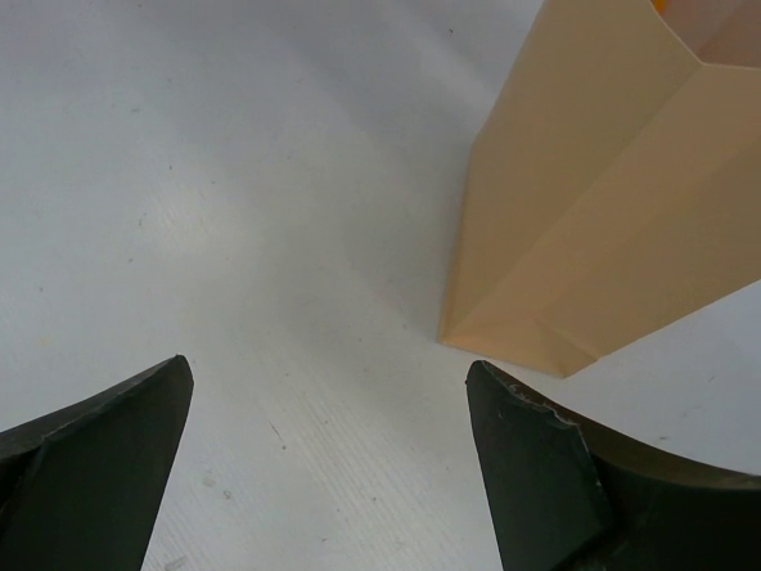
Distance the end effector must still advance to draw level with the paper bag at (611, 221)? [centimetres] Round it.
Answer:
Still 10 cm.
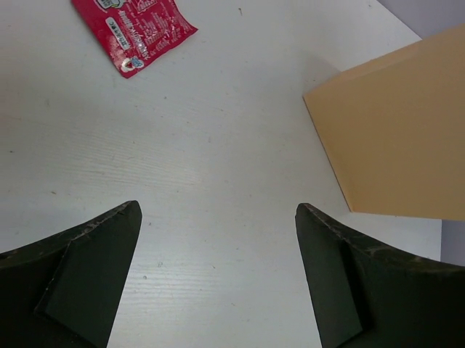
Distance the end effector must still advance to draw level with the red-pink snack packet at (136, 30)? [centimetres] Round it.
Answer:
Still 22 cm.
